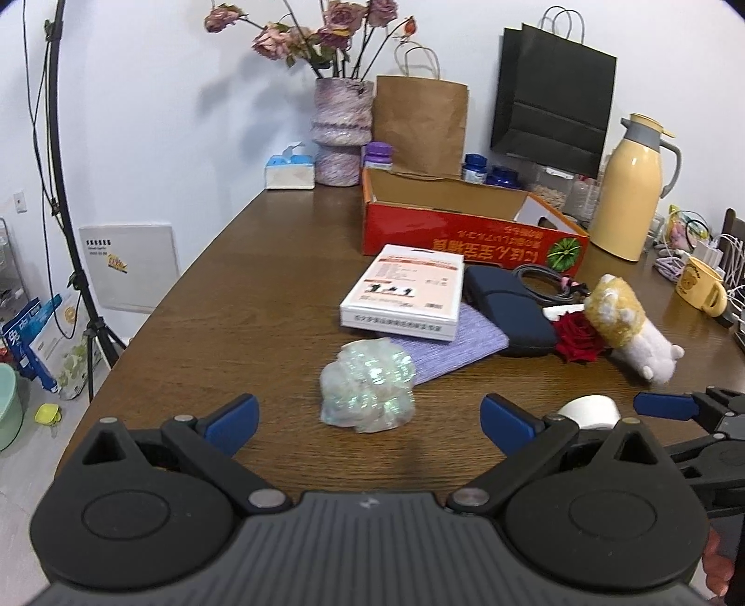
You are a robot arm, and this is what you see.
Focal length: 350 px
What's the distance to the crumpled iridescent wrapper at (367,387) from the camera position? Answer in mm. 204
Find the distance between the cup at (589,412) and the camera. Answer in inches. 7.4
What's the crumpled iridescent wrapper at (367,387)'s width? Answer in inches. 2.3
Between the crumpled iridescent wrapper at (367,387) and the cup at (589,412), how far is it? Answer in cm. 14.8
